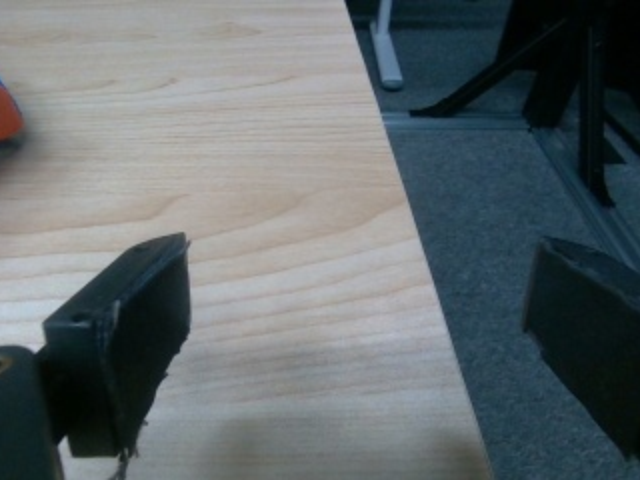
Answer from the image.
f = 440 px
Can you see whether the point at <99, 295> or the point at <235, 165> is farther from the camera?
point at <235, 165>
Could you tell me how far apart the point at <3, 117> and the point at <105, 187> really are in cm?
4.3
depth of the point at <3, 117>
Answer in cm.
16.2
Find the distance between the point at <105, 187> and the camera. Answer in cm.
17.8
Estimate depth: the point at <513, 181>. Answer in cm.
115.4
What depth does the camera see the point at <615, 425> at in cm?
7.1
